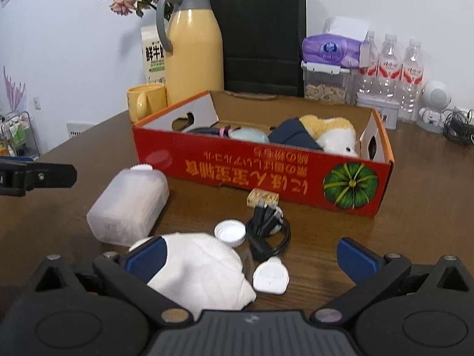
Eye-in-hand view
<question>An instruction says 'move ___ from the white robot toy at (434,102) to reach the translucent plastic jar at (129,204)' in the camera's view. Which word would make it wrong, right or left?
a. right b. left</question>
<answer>a</answer>
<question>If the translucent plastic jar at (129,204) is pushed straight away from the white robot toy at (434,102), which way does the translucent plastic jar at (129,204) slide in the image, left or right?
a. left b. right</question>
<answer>a</answer>
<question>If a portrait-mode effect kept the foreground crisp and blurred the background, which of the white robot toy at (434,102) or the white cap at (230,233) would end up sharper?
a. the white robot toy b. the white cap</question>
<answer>b</answer>
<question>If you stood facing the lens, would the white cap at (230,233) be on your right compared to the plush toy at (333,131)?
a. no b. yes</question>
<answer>b</answer>
